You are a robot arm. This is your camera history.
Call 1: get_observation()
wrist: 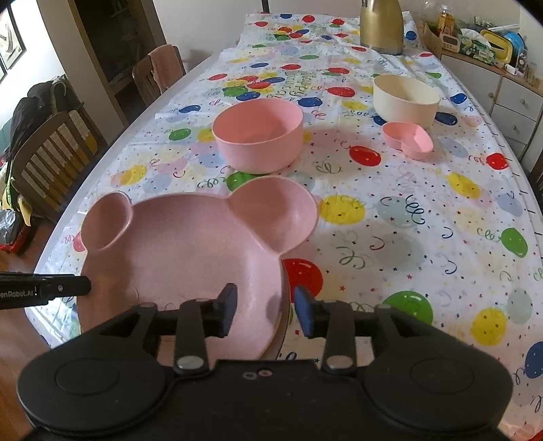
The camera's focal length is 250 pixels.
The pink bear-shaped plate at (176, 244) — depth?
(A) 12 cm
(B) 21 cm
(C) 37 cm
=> (B)
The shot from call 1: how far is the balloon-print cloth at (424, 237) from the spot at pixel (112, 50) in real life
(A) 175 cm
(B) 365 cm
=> (B)
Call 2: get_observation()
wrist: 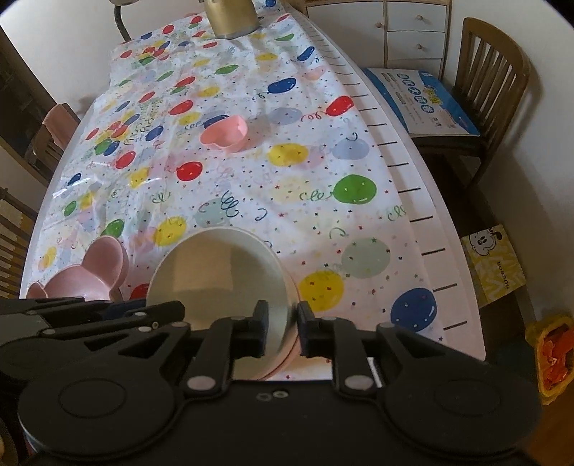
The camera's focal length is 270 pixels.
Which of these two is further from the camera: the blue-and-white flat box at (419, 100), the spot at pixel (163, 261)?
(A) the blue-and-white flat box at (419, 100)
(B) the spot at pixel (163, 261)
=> (A)
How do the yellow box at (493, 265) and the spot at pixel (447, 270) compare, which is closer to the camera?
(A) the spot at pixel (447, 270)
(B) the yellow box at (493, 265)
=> (A)
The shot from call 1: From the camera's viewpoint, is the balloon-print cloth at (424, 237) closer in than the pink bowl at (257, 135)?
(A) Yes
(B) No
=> (A)
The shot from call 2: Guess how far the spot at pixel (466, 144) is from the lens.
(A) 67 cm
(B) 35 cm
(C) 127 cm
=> (A)
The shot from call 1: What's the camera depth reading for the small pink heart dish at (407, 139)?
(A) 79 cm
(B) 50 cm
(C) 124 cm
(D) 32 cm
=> (D)
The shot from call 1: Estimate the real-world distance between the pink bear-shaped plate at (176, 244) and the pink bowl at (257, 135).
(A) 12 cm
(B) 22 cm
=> (B)
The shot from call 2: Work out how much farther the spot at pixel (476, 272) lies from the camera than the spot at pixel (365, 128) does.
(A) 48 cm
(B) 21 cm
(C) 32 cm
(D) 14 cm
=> (A)
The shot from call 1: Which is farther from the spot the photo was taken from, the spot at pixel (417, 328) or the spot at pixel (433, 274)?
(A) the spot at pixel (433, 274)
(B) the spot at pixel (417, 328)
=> (A)
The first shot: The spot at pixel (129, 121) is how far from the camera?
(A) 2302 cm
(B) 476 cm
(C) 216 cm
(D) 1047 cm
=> (C)
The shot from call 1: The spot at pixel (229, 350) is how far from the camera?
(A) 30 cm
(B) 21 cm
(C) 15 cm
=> (C)
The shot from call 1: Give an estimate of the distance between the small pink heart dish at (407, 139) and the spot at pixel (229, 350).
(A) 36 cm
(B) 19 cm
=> (A)
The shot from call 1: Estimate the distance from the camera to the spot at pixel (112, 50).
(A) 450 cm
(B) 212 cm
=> (B)
